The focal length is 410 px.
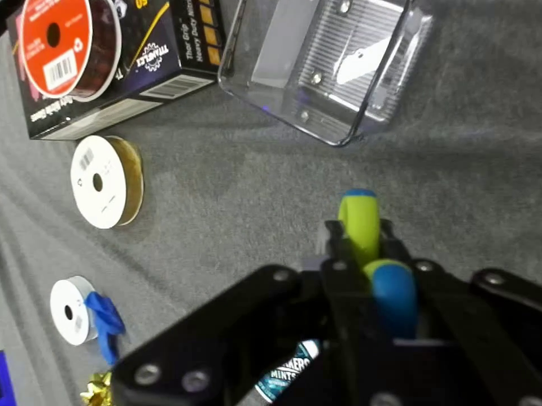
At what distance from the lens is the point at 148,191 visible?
1.467ft

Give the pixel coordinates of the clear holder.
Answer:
[320,62]

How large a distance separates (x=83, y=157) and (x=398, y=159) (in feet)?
1.158

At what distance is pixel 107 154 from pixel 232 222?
165 mm

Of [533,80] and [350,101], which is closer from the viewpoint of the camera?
[533,80]

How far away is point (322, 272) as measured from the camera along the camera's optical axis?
124 mm

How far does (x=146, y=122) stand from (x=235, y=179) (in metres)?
0.129

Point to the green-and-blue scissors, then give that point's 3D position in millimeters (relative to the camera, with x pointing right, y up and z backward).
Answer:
[363,216], at (34, -5, -148)

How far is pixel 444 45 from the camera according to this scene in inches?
10.09

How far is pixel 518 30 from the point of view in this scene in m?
0.232

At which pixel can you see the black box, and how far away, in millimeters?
[165,56], 319 millimeters

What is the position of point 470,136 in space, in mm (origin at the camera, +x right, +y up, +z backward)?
(124, 42, -253)

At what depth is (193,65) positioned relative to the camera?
1.062 feet

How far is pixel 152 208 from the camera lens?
447mm

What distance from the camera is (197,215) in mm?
408

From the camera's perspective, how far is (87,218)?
481 millimetres

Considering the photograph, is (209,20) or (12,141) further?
(12,141)

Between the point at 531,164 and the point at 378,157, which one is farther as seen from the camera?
the point at 378,157

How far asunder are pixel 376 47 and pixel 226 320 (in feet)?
0.787

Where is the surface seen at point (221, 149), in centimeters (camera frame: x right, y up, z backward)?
(-4.5, 4.8, -37.7)

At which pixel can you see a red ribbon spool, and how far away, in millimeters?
(75, 48), 332 millimeters
